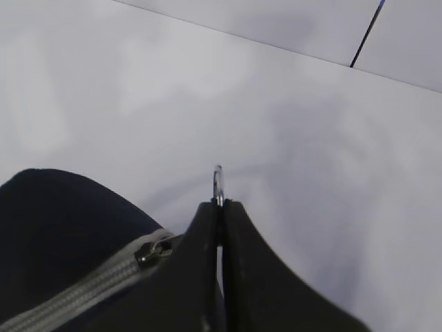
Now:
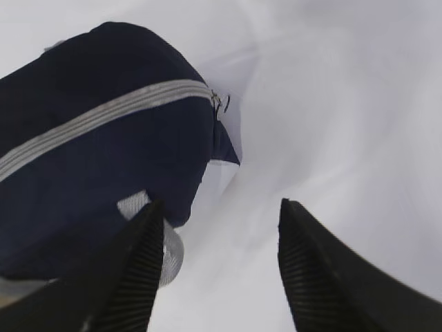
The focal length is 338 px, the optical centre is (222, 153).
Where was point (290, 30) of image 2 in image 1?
[253, 137]
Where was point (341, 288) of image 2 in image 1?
on the gripper
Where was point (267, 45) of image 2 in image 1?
[228, 153]
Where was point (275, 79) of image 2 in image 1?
[240, 193]
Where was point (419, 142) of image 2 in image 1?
[422, 271]
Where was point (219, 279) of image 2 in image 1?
out of view
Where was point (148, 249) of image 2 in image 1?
on the gripper
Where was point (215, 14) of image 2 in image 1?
[167, 118]
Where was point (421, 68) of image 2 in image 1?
[405, 179]
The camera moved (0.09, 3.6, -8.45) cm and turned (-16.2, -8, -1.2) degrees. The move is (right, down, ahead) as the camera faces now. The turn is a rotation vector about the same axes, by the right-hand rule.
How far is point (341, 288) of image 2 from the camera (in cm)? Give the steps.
In image 1: it moves with the camera, so can't triangulate
Depth by eye ≈ 7.0 cm
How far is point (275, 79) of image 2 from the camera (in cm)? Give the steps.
In image 1: (240, 193)
Lens distortion: small
With the camera's turn undone = (240, 193) rotated by (16.2, 8, 1.2) degrees = (289, 97)
Parallax in y = 97 − 79 = 18 px
Pixels from centre = 97 − 153 = -56 px
Depth = (focal length × move down − pixels from centre × move ahead) ÷ parallax = (338 × 3.6 − (-56) × (-8.45)) ÷ 18 = (1216.8 − 473.2) ÷ 18 = 743.6 ÷ 18 = 41.3 cm
